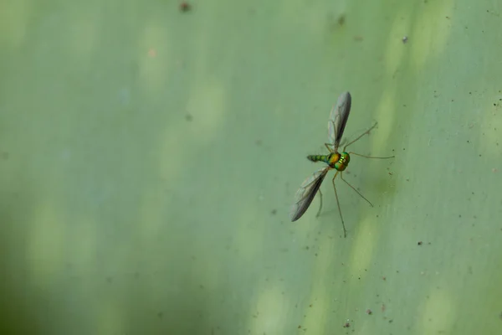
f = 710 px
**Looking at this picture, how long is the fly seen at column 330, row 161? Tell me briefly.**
Probably 1.2 cm.

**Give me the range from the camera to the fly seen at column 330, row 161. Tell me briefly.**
Around 6.5 cm.

